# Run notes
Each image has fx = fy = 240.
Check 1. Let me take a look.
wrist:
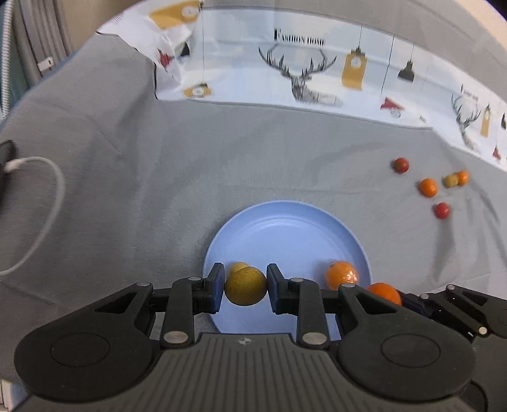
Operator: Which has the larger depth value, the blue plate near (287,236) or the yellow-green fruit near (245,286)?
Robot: blue plate
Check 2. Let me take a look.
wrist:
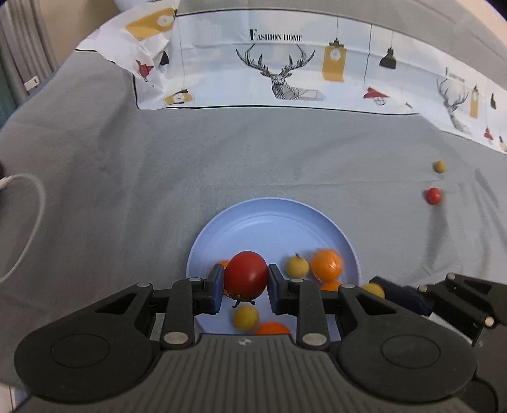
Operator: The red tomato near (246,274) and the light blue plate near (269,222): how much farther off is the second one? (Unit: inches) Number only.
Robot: 6.3
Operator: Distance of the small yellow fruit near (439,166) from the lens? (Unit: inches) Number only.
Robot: 14.7
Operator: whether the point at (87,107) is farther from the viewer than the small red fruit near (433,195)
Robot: No.
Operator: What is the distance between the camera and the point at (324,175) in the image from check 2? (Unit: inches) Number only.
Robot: 13.8
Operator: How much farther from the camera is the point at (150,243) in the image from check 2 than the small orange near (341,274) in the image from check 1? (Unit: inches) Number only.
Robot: 1.5
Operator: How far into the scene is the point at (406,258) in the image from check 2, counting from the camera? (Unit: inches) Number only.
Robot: 10.8
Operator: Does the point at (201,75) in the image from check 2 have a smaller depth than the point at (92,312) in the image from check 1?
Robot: No.
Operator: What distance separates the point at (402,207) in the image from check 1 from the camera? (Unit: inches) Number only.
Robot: 13.1
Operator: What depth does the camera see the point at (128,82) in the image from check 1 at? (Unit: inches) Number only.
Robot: 10.7
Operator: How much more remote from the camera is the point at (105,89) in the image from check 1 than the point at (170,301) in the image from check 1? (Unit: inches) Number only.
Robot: 6.0
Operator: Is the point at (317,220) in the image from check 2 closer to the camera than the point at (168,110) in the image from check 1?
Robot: Yes.
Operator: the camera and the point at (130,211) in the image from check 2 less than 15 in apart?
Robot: Yes.
